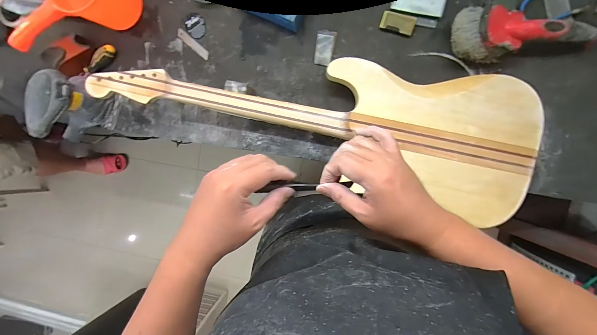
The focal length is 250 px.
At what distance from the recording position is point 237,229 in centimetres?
27.7

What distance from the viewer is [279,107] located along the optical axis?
0.57 meters

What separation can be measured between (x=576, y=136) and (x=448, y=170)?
0.29 metres

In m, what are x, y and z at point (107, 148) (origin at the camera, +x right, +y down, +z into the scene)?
(-1.170, -0.117, 1.552)

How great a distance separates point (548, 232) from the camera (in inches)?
28.21

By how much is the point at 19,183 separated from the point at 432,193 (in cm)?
172.3

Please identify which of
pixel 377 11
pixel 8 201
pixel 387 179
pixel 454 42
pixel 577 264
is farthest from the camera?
pixel 8 201

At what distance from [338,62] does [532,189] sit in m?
0.51

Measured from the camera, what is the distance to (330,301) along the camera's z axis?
21.5cm

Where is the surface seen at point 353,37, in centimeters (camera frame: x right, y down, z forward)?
(12.7, -30.2, 58.5)

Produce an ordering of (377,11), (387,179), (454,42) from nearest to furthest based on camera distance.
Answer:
(387,179) < (454,42) < (377,11)

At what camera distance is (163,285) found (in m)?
0.28

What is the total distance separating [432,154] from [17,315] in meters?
2.85

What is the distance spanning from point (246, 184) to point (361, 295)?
6.00 inches

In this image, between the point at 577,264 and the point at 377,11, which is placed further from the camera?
the point at 577,264

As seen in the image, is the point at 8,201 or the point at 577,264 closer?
the point at 577,264

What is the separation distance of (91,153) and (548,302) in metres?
1.99

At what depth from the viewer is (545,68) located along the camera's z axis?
54.8cm

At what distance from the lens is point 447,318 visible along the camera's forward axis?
18.1 cm

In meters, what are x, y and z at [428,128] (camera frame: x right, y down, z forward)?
(0.274, -0.082, 0.532)

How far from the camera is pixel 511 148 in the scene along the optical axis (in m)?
0.52

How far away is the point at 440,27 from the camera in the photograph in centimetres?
55.4

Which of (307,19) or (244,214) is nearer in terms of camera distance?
(244,214)
